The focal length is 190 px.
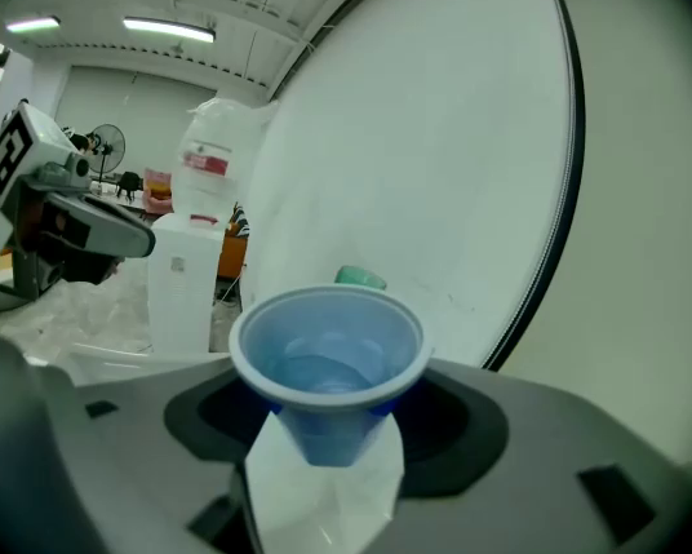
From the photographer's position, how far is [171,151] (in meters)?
2.345

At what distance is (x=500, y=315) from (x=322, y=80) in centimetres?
141.4

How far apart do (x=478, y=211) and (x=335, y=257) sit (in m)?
0.348

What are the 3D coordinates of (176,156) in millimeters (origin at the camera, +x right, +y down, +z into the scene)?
(-637, -444, 494)

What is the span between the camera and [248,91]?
2.450 metres

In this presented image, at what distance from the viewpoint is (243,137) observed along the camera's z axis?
22.20 inches

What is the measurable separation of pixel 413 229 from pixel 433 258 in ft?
0.216

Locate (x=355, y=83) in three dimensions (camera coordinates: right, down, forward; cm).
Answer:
(5.4, -71.8, 53.0)

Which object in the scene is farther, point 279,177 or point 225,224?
point 279,177

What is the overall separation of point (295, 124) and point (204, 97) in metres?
3.356

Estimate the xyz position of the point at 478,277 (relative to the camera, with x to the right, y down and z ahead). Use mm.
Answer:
(177, 3, 238)

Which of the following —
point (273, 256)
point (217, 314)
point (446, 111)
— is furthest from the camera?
point (217, 314)

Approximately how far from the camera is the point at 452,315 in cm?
26.2

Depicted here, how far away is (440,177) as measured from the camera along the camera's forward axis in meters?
0.286

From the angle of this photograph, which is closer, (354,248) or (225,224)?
(354,248)

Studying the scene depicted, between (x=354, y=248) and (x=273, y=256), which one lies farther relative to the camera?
(x=273, y=256)

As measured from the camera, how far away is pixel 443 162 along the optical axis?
282mm

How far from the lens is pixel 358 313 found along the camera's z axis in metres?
0.100

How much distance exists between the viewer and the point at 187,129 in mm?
464

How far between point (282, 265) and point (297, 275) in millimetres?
185

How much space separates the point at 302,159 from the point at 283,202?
0.250 metres

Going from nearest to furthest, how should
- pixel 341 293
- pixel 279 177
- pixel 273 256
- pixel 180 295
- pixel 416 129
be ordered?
pixel 341 293
pixel 416 129
pixel 180 295
pixel 273 256
pixel 279 177

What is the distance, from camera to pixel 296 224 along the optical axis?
2.499 feet
